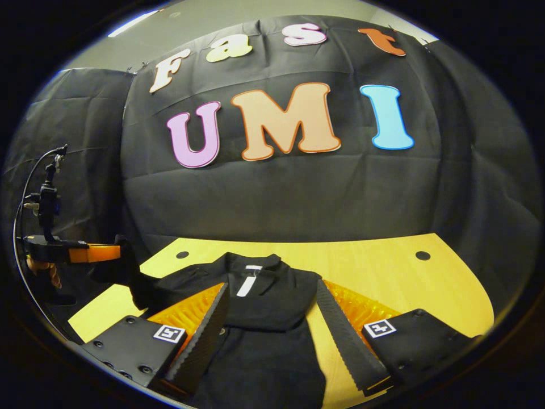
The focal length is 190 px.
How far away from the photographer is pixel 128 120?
2.502ft

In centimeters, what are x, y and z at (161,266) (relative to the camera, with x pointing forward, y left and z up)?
(57.6, 41.8, -25.1)

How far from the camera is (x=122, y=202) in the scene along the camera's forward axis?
0.893 meters

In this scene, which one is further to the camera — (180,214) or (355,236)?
(180,214)

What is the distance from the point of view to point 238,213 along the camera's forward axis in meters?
0.760

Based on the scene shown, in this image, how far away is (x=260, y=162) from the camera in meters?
0.682

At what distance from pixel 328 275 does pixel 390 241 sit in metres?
0.304

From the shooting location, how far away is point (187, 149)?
2.457ft

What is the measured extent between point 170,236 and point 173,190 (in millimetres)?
299

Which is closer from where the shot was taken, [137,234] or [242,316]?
[242,316]

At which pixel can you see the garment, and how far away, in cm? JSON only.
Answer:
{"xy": [271, 318], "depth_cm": 31.2}

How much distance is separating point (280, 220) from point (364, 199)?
333 millimetres

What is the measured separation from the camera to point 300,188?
0.670 meters

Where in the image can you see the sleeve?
(135, 284)

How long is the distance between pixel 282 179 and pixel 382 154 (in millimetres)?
384

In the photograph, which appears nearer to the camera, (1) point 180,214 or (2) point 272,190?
(2) point 272,190

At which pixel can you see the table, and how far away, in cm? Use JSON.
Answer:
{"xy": [390, 272], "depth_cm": 40.5}

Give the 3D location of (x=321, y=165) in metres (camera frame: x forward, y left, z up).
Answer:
(0.631, -0.170, 0.160)

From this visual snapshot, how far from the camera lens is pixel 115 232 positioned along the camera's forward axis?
821mm

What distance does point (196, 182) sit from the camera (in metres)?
0.771
